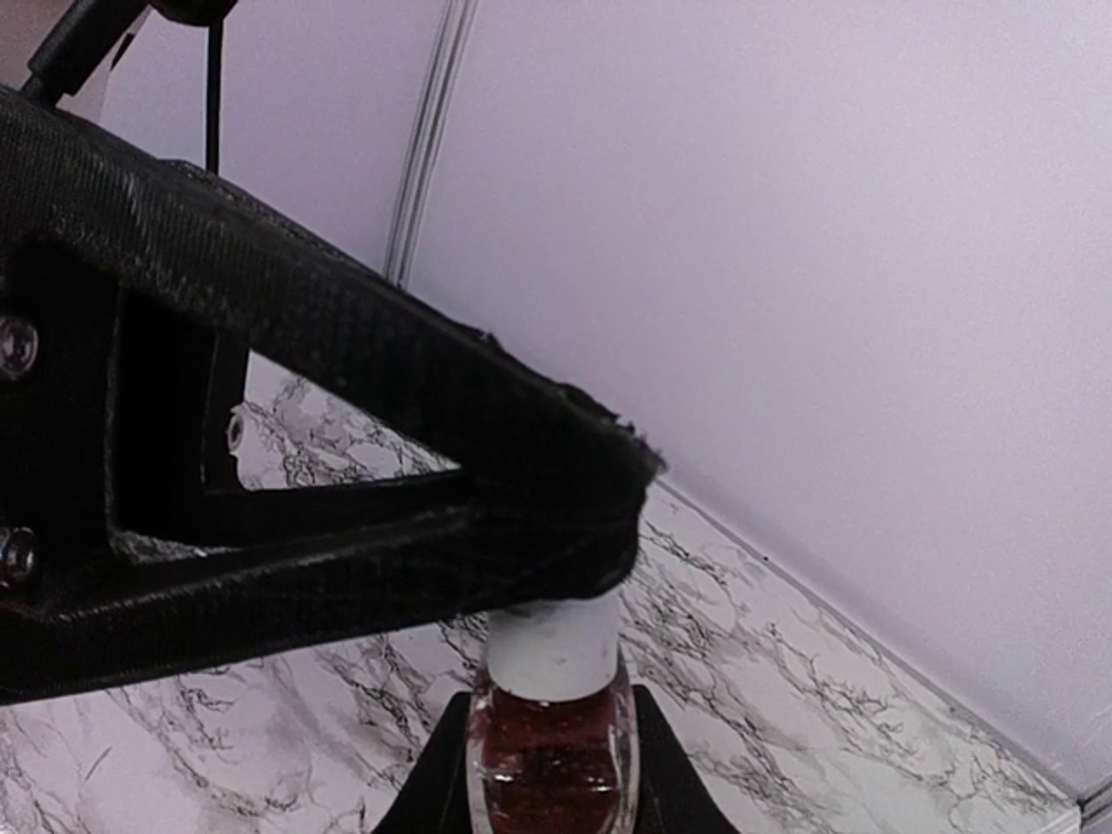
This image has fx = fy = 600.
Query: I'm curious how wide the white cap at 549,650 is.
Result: 1.6 centimetres
